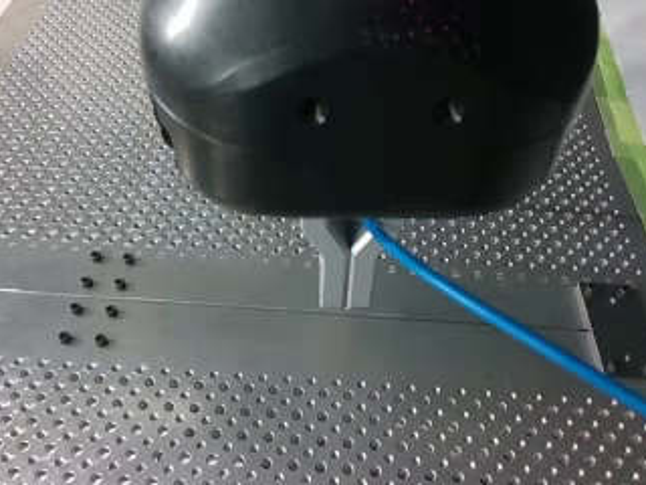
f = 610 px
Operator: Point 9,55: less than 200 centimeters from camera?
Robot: Yes.
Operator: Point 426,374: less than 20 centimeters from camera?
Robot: No.
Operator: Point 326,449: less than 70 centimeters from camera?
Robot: Yes.
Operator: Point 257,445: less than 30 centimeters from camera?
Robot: No.
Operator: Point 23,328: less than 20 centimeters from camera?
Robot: No.
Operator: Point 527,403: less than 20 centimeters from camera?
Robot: No.
